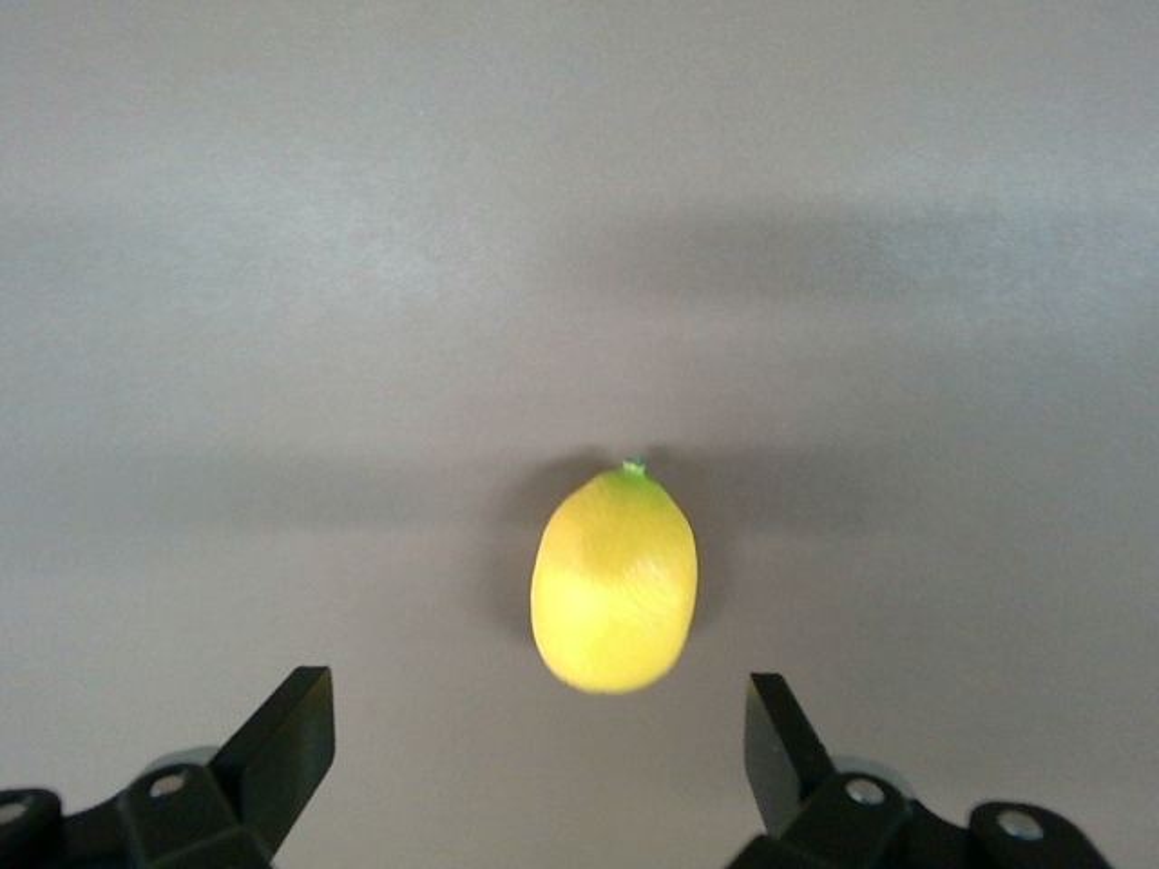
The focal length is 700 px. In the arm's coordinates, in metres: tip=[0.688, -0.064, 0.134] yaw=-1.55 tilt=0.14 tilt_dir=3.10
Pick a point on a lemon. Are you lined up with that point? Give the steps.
Lemon: pixel (613, 580)
Spot straight below the gripper: (558, 555)
Gap right in the image ≈ 0.019 m
Gap up in the image ≈ -0.005 m
Image right, in the arm's axes = (cos(yaw), sin(yaw)) = (cos(-1.55), sin(-1.55)) = (0.021, -1.000)
Image up, in the arm's axes = (-sin(yaw), cos(yaw)) = (1.000, 0.021)
Move = gap right × image right + gap up × image up = 0.019 × (0.021, -1.000) + (-0.005) × (1.000, 0.021) = (-0.005, -0.019) m
New position = tip + move = (0.688, -0.064) + (-0.005, -0.019) = (0.683, -0.083) m
Length of the move = √((-0.005)² + (-0.019)²) = 0.01965 m
Lined up (within 0.02 m)? 0.01965 < 0.02, so yes
